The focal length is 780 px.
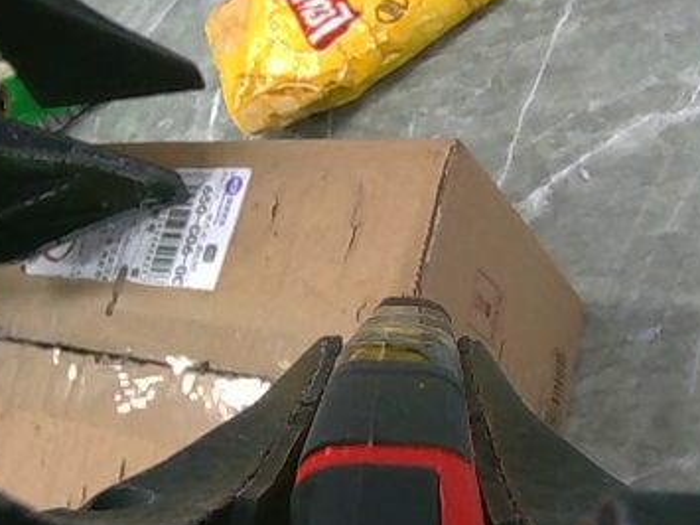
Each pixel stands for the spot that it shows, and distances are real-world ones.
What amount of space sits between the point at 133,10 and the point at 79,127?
11.9 cm

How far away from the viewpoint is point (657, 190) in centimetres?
40.9

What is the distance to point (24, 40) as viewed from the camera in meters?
0.334

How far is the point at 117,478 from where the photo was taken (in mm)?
278

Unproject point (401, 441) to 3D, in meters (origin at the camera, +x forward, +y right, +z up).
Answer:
(0.090, 0.006, -0.021)

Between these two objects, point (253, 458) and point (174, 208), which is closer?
point (253, 458)

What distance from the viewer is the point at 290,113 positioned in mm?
524

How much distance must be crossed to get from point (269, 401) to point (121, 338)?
0.669ft

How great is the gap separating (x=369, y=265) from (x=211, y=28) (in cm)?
41.7

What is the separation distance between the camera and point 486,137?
0.478 m

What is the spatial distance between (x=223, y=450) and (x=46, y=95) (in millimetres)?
304

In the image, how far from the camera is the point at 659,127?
42.1 centimetres

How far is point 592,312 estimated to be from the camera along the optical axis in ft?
1.327

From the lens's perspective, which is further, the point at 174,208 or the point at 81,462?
the point at 174,208

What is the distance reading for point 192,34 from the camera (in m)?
0.662

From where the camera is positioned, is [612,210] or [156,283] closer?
[156,283]

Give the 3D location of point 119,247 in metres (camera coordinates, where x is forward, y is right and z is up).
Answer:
(0.321, -0.092, 0.006)

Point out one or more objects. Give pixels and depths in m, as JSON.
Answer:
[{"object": "black-and-red utility knife", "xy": [393, 484], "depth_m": 0.082}]
